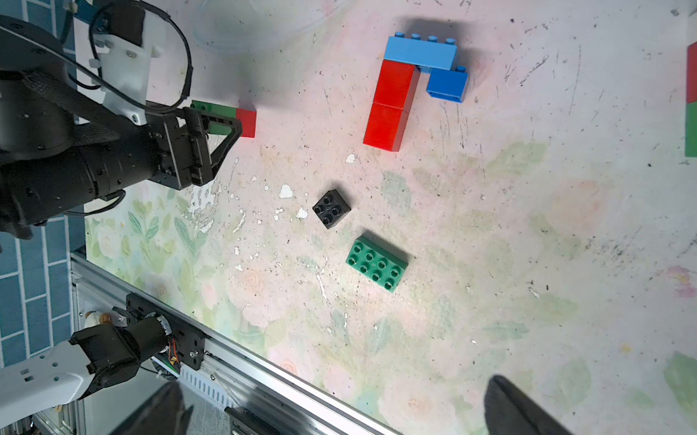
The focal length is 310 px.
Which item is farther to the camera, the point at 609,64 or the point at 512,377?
the point at 512,377

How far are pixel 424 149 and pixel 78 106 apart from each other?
29.4cm

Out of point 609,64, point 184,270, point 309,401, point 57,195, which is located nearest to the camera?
point 57,195

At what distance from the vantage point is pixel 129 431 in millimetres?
70

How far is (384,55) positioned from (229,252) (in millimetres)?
332

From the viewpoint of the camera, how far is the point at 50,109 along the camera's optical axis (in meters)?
0.180

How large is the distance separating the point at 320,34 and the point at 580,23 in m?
0.247

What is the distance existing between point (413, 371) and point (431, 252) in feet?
0.460

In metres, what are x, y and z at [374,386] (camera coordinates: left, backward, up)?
(-0.032, -0.402, -0.203)

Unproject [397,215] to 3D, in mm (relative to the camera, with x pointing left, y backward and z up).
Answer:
(-55, -355, 2)

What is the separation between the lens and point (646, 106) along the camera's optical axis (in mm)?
265

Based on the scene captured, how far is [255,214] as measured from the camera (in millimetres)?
431

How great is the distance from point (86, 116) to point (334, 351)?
1.170 ft

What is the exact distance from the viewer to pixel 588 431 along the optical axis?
12.55 inches

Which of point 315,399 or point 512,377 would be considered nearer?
point 512,377

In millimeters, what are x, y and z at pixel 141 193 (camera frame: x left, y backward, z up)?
(367, -519, 39)

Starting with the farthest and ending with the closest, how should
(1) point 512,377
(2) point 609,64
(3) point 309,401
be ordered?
(3) point 309,401 → (1) point 512,377 → (2) point 609,64

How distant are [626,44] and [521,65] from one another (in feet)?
0.235

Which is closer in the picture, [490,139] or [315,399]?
[490,139]

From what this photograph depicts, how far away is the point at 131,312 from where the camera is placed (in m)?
0.567

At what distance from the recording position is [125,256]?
1.852 ft

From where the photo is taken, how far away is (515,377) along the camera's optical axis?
1.102 ft

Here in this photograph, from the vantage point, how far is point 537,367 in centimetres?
32.6
